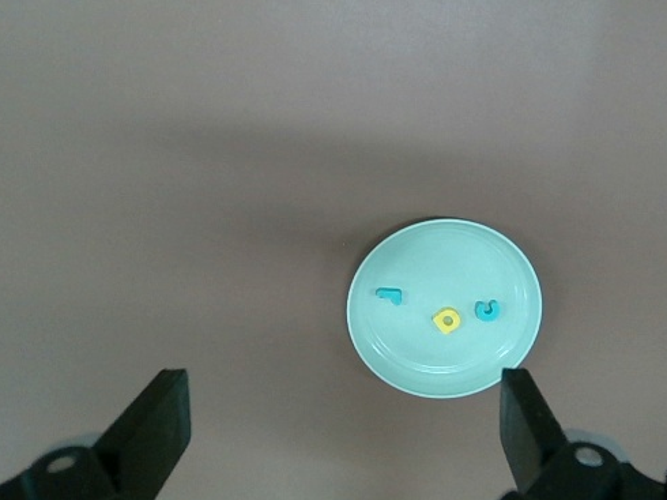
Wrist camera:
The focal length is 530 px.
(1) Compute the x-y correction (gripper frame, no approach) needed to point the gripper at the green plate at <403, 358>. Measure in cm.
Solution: Right: 3.5 cm; down: 16.2 cm.
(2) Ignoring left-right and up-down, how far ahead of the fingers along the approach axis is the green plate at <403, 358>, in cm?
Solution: About 38.4 cm.
